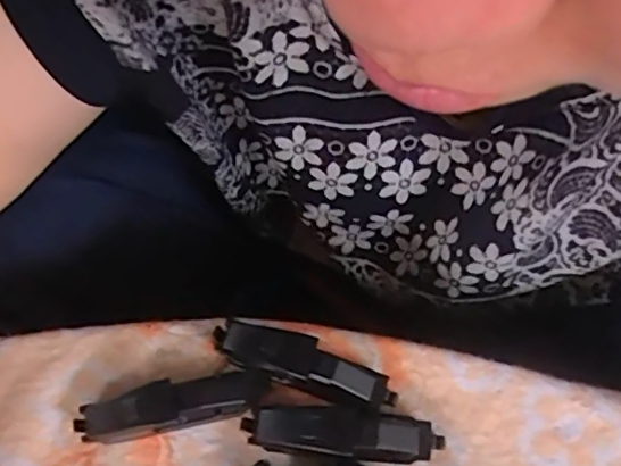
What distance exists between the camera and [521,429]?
0.272 meters

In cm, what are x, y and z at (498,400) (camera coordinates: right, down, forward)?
(8.1, 7.2, 27.7)

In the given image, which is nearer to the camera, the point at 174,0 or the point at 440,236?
the point at 174,0

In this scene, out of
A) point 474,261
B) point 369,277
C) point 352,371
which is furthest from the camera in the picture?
point 369,277

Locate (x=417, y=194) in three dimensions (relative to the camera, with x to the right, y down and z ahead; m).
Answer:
(0.057, -0.020, 0.338)

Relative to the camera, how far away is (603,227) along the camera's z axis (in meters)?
0.285

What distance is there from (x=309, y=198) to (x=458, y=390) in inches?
5.16

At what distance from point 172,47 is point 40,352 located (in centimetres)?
15.7

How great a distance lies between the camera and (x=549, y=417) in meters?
0.272

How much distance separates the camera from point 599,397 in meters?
0.273

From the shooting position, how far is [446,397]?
0.278 metres

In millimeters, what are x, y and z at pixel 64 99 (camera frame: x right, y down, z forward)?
(-123, -67, 320)

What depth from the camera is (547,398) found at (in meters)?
0.275

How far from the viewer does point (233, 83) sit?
33.9cm

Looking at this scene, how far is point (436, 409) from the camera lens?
277 millimetres

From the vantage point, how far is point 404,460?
0.267 metres

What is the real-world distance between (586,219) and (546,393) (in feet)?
0.262

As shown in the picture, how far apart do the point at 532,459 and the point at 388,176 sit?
14.9 centimetres

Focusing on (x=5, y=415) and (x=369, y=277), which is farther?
(x=369, y=277)

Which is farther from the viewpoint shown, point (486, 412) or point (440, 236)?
point (440, 236)

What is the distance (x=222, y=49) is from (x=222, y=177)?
0.075 meters

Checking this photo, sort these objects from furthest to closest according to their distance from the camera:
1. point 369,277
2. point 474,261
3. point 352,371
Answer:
point 369,277, point 474,261, point 352,371

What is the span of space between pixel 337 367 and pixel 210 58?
0.538 ft
